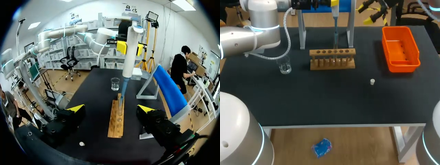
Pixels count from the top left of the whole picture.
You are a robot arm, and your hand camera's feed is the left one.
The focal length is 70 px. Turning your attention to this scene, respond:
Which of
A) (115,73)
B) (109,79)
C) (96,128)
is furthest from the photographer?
(115,73)

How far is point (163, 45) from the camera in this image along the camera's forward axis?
1783 mm

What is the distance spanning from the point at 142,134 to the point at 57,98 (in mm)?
1288

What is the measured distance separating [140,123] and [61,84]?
225.2 centimetres

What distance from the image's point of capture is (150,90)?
0.541 metres

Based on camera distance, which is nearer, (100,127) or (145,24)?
(100,127)

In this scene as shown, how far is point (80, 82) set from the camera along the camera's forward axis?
1.894 metres

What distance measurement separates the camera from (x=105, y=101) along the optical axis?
0.476 meters

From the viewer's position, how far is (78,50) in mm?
2062

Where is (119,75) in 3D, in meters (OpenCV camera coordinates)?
(0.078, -0.045, 0.728)

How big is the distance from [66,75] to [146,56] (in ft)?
9.384

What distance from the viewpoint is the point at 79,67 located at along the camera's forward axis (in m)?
2.318

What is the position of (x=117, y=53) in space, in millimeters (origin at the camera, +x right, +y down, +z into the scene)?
(175, -702, 1808)

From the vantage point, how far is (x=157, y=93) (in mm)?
430

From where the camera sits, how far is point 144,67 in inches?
71.33

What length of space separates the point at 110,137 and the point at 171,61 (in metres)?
2.655

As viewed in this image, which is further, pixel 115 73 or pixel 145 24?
pixel 145 24
